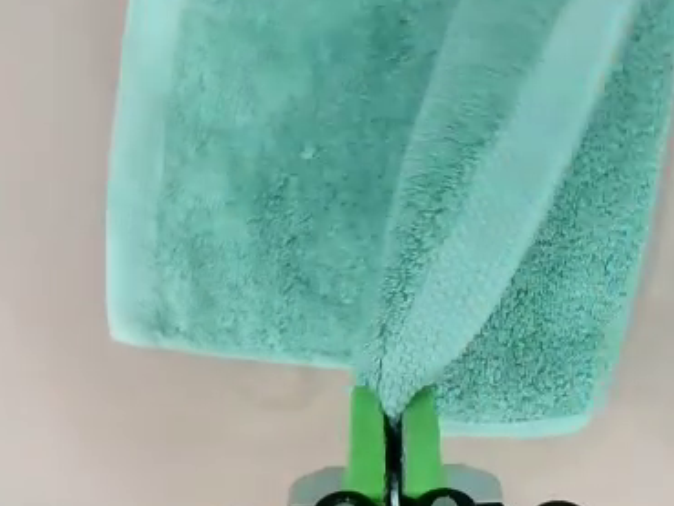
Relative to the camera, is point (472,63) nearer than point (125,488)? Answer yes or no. Yes.
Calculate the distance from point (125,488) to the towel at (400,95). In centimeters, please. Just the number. 18.8
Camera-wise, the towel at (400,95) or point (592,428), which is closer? towel at (400,95)
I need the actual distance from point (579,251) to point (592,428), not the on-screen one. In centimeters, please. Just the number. 8.1
